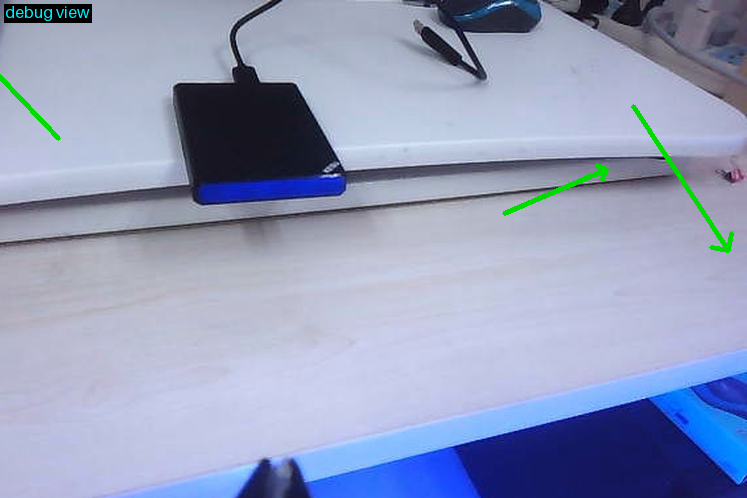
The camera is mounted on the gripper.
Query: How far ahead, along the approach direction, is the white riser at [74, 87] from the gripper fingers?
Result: 301 mm
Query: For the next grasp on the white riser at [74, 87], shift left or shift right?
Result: left
